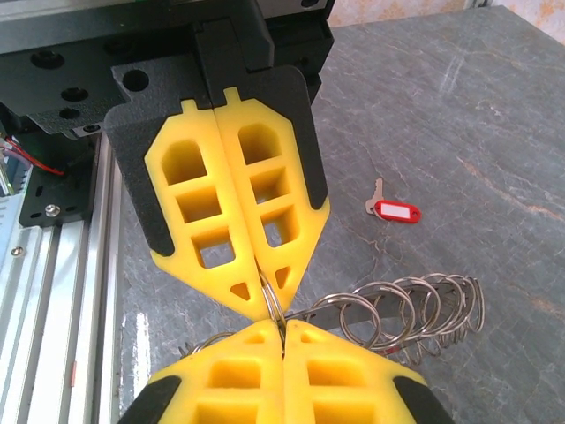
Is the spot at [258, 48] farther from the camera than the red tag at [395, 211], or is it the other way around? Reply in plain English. Of the spot at [258, 48] and the red tag at [395, 211], the camera is farther from the red tag at [395, 211].
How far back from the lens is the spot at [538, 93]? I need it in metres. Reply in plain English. The distance between the lens and the spot at [538, 93] is 0.489 m.
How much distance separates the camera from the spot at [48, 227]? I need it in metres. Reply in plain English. The spot at [48, 227] lies at roughly 0.357 m from the camera.
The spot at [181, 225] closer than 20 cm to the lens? yes
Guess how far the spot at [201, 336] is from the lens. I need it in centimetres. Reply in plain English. The range from the camera to the spot at [201, 336] is 28.6 cm.
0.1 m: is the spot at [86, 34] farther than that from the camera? no
